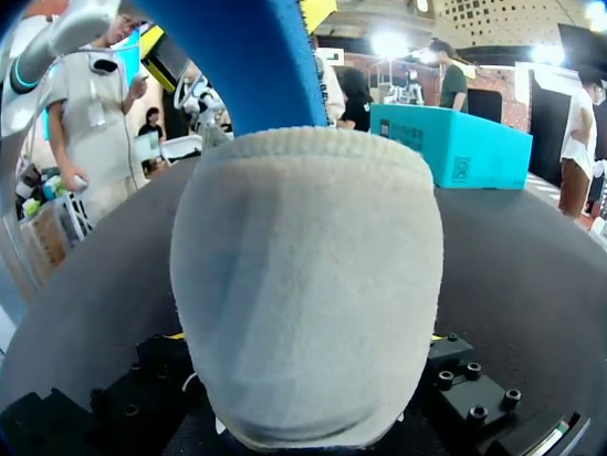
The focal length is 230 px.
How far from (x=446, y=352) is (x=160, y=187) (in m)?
0.57

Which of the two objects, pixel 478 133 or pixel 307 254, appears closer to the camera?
pixel 307 254

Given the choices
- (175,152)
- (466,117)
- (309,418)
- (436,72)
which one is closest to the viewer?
(309,418)

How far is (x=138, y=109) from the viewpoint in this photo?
2521 mm

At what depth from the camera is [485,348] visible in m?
0.10

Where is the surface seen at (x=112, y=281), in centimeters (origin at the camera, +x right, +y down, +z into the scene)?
(-20.4, 5.4, 18.1)

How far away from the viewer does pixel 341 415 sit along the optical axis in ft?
0.14

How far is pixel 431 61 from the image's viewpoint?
136.05 inches

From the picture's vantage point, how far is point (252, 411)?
0.144 ft

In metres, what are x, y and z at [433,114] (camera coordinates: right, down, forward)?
(0.231, -0.206, 0.334)

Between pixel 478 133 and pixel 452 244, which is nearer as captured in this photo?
pixel 452 244

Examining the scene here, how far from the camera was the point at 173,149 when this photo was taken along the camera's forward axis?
5.048ft

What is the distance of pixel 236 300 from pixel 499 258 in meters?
0.26

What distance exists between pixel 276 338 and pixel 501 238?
0.993 feet

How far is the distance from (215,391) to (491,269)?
23.9cm

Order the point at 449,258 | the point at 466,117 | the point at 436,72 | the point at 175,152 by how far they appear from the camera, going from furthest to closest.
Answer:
the point at 436,72 → the point at 175,152 → the point at 466,117 → the point at 449,258

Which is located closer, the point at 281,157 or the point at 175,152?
the point at 281,157

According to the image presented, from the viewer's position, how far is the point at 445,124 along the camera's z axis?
1.025 ft

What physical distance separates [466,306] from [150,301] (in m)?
0.26

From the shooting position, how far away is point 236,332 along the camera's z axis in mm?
45

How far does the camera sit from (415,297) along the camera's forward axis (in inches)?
1.91

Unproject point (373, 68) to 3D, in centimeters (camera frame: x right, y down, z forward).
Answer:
(144.5, -340.1, 392.4)

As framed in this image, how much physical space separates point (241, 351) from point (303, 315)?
17 mm
